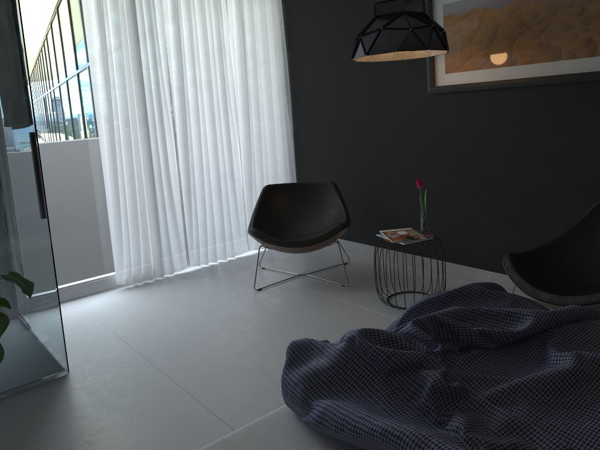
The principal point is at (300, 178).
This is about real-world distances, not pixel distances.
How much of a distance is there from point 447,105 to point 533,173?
0.75 metres

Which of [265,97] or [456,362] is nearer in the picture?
[456,362]

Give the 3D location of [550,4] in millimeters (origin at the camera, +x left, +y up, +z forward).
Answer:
(-1449, 1006, 2994)

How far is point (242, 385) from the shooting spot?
2.48 m

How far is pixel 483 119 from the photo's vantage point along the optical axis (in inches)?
135

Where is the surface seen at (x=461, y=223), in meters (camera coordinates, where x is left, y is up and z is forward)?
(-1.15, -0.32, 3.68)

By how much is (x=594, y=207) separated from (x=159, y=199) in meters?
3.07

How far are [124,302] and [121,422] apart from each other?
1.57 metres

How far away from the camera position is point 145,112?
4030 mm

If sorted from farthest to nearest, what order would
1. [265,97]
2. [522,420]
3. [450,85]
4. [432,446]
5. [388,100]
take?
[265,97]
[388,100]
[450,85]
[522,420]
[432,446]

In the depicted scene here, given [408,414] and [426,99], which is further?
[426,99]

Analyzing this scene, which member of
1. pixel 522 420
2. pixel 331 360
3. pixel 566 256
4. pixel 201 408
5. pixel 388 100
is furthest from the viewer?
pixel 388 100

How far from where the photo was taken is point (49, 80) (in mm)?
3733

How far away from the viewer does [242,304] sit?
139 inches

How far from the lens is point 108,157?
3.93 m

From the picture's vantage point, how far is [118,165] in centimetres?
398

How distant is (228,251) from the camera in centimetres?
465

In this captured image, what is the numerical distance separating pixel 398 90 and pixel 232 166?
158 centimetres

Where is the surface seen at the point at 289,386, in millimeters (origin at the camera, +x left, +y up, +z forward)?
(28, -568, 1416)

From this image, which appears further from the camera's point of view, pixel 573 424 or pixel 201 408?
pixel 201 408

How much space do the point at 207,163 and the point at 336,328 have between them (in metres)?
1.99

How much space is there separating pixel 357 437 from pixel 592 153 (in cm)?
246

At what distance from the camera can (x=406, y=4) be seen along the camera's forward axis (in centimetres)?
299
